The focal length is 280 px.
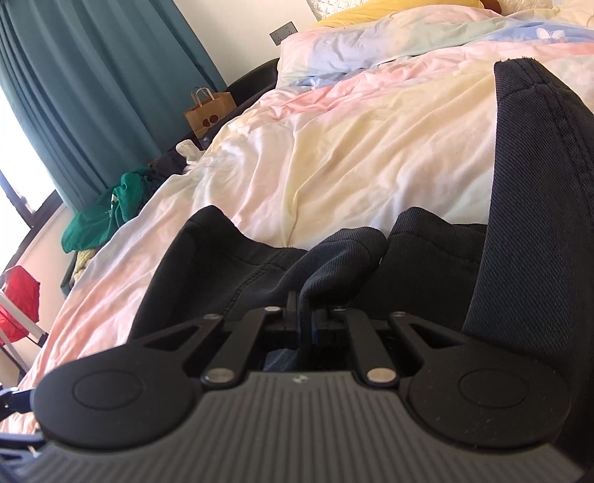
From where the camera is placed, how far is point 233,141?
551 millimetres

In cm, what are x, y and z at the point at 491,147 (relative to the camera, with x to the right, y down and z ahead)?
(16.8, -7.3, 19.6)

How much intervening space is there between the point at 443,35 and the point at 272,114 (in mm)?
449

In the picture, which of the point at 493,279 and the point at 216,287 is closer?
the point at 493,279

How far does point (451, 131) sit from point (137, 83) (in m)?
1.743

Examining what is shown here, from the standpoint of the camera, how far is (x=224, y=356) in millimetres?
64

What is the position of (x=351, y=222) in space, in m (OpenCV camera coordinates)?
(0.041, -0.007, 0.229)

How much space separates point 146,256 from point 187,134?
56.28 inches

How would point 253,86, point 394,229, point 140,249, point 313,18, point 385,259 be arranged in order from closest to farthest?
point 385,259 < point 394,229 < point 140,249 < point 313,18 < point 253,86

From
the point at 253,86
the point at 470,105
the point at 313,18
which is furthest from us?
the point at 253,86

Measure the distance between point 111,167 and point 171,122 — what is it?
0.472 m

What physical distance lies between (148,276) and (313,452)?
14.01 inches

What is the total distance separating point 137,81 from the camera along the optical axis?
1.285 m

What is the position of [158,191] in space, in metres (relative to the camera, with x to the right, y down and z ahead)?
(-0.272, -0.073, 0.471)

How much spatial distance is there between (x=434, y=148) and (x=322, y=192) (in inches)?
4.76

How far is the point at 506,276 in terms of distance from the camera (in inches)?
2.78

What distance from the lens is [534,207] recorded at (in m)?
0.066

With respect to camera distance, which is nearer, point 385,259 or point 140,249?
point 385,259

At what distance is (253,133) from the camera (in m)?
0.531

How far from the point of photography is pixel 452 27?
435 mm

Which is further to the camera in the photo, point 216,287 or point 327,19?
point 327,19

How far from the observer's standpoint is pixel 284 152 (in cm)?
40.1

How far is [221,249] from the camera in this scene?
22.2 cm
